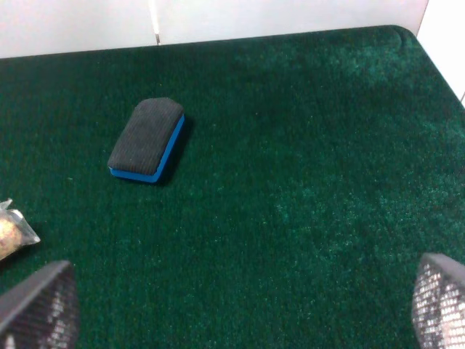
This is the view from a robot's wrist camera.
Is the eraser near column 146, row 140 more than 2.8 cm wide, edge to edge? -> Yes.
